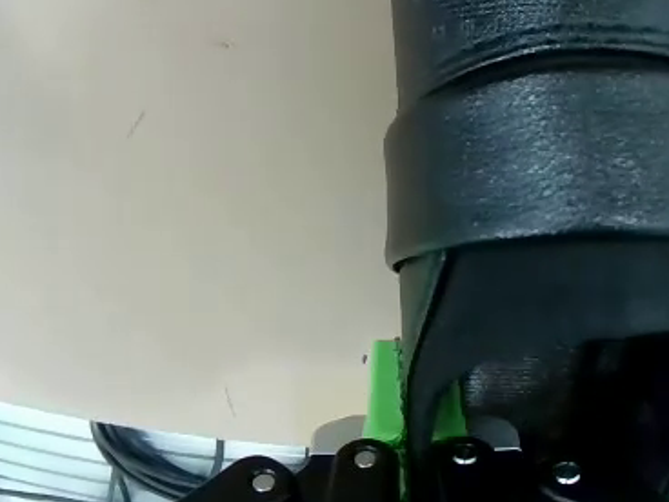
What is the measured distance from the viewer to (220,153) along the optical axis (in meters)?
0.18

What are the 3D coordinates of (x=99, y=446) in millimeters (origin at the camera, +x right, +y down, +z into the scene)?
(-177, 146, 456)

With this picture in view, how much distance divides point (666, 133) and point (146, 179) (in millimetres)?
142

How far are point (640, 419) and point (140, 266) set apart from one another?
0.15 m

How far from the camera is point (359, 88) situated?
6.44 inches

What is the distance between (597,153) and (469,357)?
3.6 cm

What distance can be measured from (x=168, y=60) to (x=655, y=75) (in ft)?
0.40

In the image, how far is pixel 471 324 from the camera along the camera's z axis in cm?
9.5

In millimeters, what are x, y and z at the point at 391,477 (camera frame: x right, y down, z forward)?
(9, 37, 103)

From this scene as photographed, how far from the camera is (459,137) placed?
91mm

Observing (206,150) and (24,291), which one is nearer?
(206,150)

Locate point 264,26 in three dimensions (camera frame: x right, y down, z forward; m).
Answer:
(-0.018, -0.055, 0.155)

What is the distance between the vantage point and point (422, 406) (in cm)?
10.7

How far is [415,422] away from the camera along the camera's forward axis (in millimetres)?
110

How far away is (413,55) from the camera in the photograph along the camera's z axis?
10.0cm

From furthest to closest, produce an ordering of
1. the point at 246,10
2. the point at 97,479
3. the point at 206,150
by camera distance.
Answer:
the point at 97,479
the point at 206,150
the point at 246,10

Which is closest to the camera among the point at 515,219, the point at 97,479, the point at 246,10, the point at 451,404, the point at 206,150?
the point at 515,219

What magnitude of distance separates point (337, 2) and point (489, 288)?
0.09 metres

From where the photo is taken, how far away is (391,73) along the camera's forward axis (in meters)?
0.16

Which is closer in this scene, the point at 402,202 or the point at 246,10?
the point at 402,202

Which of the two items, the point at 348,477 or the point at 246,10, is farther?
the point at 246,10

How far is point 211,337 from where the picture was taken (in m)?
0.22

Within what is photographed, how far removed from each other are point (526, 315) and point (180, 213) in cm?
12.3
